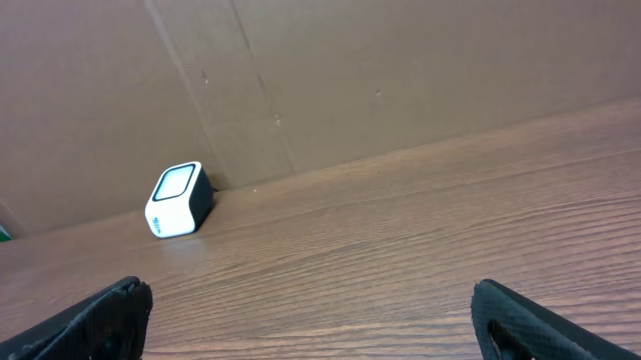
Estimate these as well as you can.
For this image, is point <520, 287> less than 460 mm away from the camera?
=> yes
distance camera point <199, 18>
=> roughly 546 mm
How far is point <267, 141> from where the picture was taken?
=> roughly 640 mm
